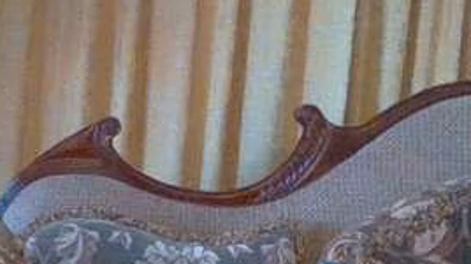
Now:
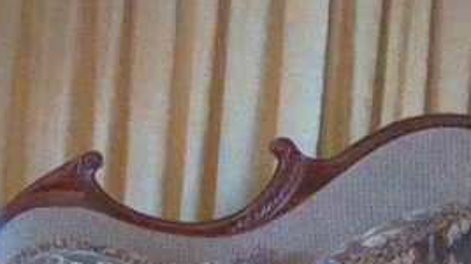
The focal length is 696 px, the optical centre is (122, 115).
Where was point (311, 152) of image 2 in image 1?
[338, 119]
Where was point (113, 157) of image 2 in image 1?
[132, 123]
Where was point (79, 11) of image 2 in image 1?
out of view
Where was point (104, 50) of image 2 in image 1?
[123, 13]
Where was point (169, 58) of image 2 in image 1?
[190, 22]
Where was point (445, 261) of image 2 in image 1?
out of view
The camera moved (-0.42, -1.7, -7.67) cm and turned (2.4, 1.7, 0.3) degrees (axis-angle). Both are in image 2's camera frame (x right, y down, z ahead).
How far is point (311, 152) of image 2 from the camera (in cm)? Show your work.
Match in image 1: (338, 119)
Lens distortion: small
Without the rotation = (338, 119) rotated by (-2.4, -1.7, -0.3) degrees = (316, 147)
Shift in x = 316 - 311 = 5 px, too small to triangulate
Depth by eye ~ 248.6 cm
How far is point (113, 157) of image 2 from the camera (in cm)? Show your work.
Match in image 1: (132, 123)
Lens distortion: small
Without the rotation = (132, 123) rotated by (-2.4, -1.7, -0.3) degrees = (111, 152)
Shift in y = 152 - 157 = -5 px, too small to triangulate
Depth by eye ~ 254.7 cm
